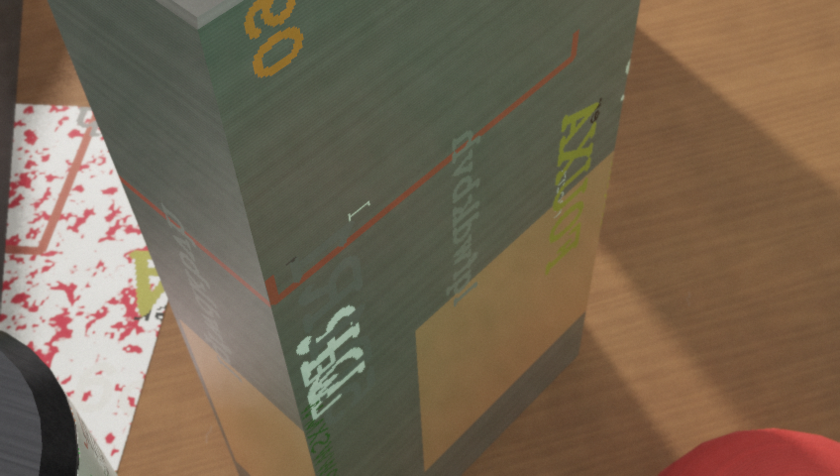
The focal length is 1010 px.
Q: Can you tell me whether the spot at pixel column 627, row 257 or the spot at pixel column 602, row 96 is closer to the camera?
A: The spot at pixel column 602, row 96.
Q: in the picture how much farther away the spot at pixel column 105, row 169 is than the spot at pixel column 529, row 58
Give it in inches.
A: 7.0 inches.
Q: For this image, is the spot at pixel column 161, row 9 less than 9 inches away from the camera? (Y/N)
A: Y.
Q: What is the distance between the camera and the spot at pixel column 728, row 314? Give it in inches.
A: 12.1 inches.
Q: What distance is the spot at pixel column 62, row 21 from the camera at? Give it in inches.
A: 5.6 inches.
